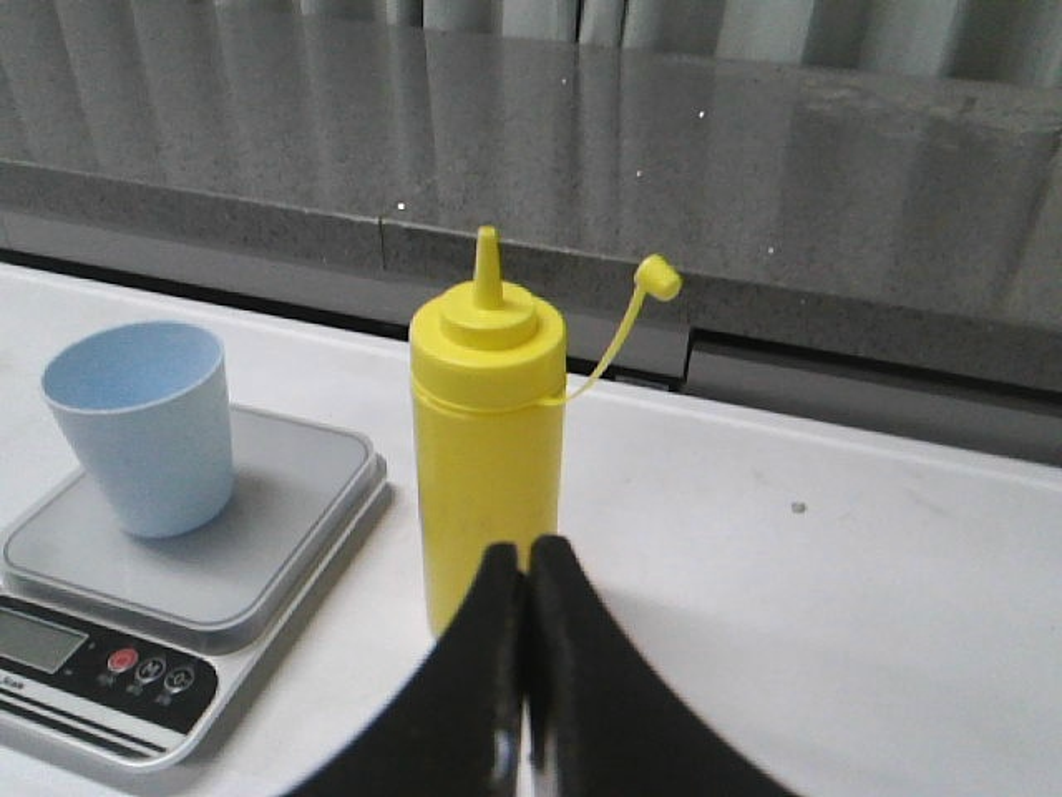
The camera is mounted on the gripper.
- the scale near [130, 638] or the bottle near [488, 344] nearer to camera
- The bottle.
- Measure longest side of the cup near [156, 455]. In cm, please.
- 10.0cm.
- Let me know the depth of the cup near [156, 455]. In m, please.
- 0.353m.
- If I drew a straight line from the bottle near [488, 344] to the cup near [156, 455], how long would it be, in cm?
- 16.0cm.
